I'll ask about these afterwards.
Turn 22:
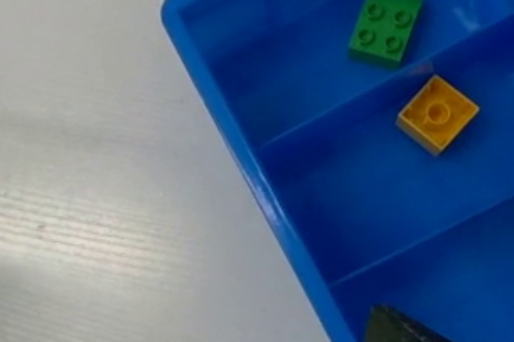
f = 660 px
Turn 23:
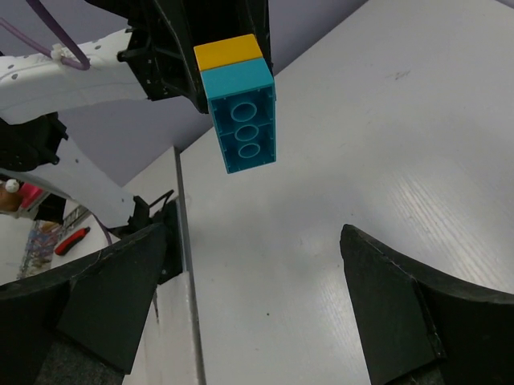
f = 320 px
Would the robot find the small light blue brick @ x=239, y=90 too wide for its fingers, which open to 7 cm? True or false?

false

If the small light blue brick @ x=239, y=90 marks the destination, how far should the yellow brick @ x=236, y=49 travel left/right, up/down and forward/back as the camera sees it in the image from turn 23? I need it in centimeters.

0.3 right, then 2.4 down, then 1.4 back

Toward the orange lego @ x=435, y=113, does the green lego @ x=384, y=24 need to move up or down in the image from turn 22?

down

